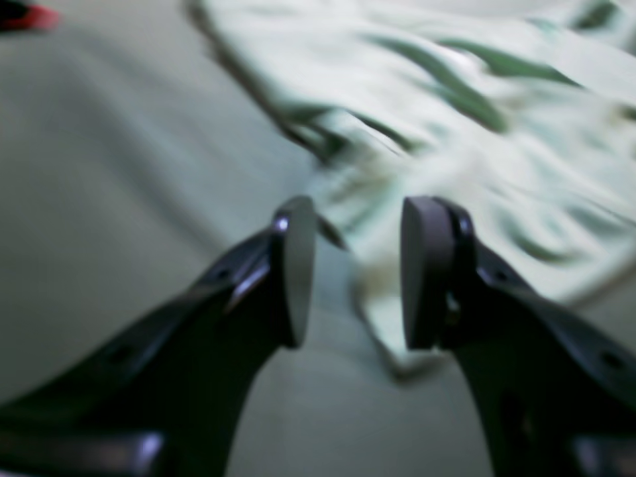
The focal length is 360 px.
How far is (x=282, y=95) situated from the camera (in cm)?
32.7

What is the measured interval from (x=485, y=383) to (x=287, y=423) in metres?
0.145

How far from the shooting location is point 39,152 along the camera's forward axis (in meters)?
0.321

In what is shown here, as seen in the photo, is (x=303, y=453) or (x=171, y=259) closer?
(x=303, y=453)

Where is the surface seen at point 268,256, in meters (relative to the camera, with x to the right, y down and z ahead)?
(-0.012, 0.005, 0.095)

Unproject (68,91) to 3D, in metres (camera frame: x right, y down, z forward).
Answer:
(-0.225, -0.134, 0.356)

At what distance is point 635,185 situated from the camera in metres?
0.232

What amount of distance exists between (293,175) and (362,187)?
0.062m

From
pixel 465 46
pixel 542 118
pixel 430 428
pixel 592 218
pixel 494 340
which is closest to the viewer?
pixel 494 340

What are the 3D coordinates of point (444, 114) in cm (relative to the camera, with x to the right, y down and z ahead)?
(10.7, -10.5, 29.3)

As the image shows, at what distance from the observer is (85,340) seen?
235mm

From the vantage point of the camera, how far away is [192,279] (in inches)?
9.72

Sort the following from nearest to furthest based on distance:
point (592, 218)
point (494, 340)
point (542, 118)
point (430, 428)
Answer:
point (494, 340) < point (430, 428) < point (592, 218) < point (542, 118)

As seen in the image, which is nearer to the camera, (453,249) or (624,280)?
(453,249)

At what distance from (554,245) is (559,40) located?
0.241 metres

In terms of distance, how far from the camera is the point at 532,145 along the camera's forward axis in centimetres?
26.2

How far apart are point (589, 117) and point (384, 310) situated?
0.234 metres

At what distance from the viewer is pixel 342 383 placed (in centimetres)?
20.4

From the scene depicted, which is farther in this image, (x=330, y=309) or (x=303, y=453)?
(x=330, y=309)

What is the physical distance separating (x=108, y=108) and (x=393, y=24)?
0.285m

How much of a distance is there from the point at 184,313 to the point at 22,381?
0.220 meters

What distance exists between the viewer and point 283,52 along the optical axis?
0.359 m

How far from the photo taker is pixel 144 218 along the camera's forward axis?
0.905 ft
